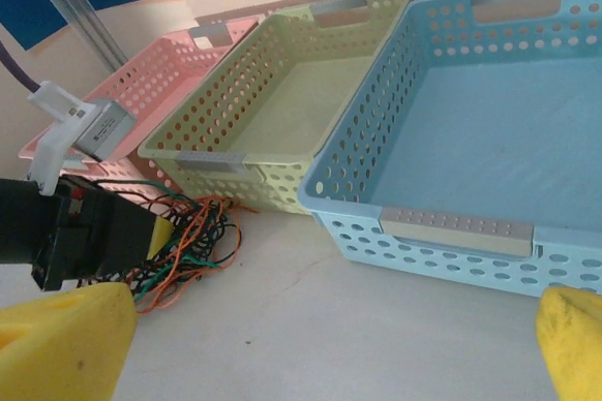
Prompt: Would a 0.9 m advance of the TCP along its approach vector fall short of the pale green basket at pixel (244, 137)?
A: Yes
B: No
Response: B

Prompt: Looking at the image, how far left or right of the fingertips is the blue basket at pixel (490, 158)?
A: 0.13 m left
B: 0.13 m right
Response: B

Prompt: how much further forward from fingertips to the blue basket at pixel (490, 158)
A: 0.24 m
B: 0.12 m
Response: A

Prompt: How much left-right adjustment before the fingers are lined up with the pale green basket at pixel (244, 137)?
A: 0.11 m left
B: 0.11 m right
Response: A

